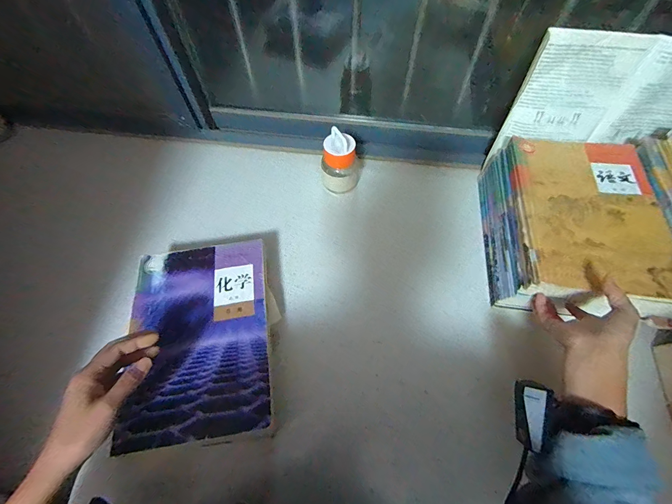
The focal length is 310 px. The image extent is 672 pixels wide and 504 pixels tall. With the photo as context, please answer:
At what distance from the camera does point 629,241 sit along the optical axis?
47.3 cm

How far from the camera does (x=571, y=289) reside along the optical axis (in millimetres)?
440

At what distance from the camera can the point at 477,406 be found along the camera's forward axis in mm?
458

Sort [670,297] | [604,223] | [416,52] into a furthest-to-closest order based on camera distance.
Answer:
[416,52]
[604,223]
[670,297]

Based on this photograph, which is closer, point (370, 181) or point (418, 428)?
point (418, 428)

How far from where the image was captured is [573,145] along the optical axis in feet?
1.87

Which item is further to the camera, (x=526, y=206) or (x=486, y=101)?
(x=486, y=101)

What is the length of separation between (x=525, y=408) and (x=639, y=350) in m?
0.35

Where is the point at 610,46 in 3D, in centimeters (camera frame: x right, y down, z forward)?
(44.1, -33.1, 50.0)

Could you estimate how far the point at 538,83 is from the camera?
54.8 centimetres

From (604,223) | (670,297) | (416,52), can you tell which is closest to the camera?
(670,297)

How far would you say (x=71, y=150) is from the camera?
2.404 ft

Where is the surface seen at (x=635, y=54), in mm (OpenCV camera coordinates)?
(484, -320, 503)

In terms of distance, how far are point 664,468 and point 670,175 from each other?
44.6cm

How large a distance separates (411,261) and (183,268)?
1.352 ft

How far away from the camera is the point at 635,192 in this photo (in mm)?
514

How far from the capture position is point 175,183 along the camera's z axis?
2.412ft

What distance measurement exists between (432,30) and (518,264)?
0.46 metres

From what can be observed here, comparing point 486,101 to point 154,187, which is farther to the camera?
point 154,187

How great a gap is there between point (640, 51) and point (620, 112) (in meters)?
0.10

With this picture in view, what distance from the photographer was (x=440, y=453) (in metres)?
0.45

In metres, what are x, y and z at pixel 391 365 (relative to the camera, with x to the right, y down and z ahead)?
(0.091, 0.186, 0.511)

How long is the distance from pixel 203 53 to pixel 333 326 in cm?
62.2
